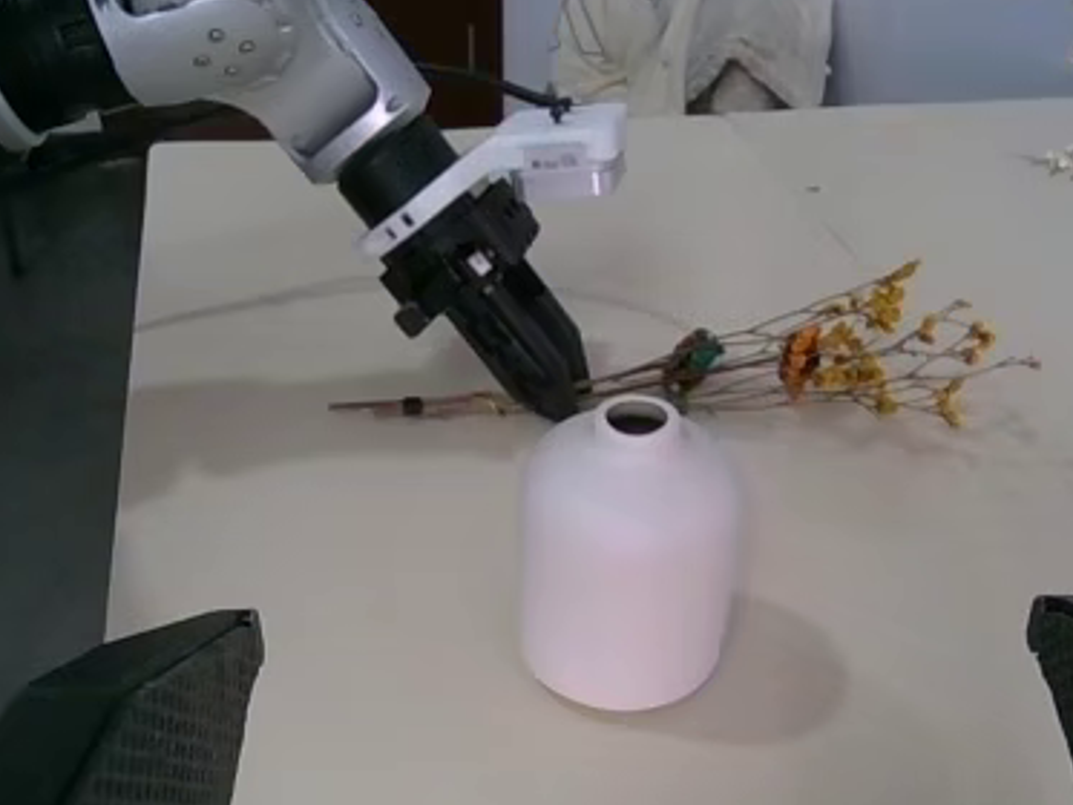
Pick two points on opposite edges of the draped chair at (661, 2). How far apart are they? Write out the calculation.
Real size ≈ 30.2 cm
Endpoints: (562, 2), (832, 2)
Size in the image = 832 - 562 = 270 px
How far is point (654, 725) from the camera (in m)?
0.384
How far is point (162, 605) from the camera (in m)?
0.415
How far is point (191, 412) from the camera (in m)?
0.508
